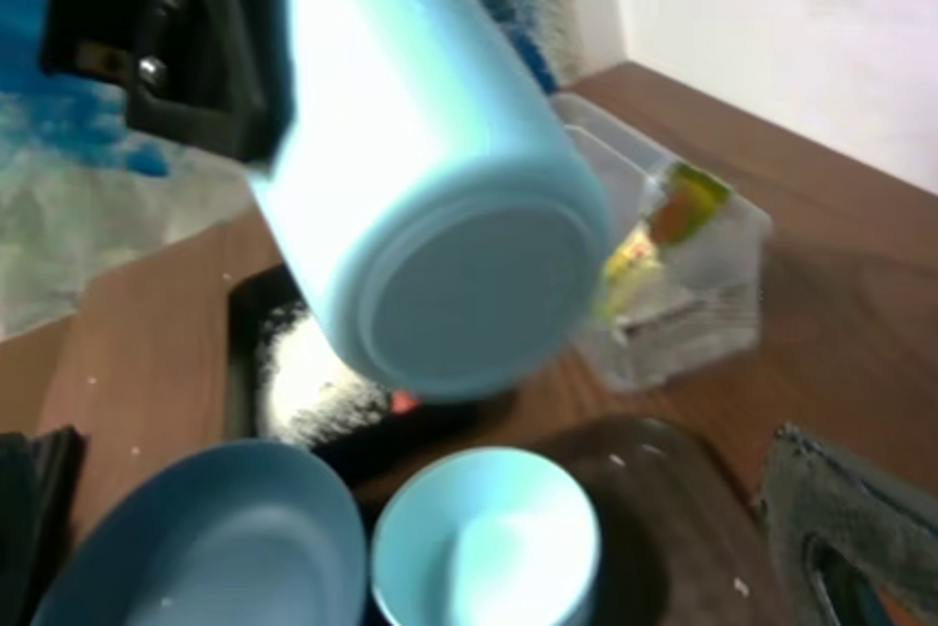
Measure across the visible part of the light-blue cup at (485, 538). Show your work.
Actual span ≈ 12.5 cm
Edges: (374, 538), (598, 538)
Span in the image = 598 - 374 = 224 px
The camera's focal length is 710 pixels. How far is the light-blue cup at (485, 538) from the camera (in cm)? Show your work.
Depth = focal length · actual span / span in the image = 710 · 12.5 / 224 = 39.6 cm
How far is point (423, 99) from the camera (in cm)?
13.0
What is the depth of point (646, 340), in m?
0.455
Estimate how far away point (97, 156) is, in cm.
93.7
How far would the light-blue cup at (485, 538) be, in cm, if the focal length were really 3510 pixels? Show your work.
Depth = focal length · actual span / span in the image = 3510 · 12.5 / 224 = 195.9 cm
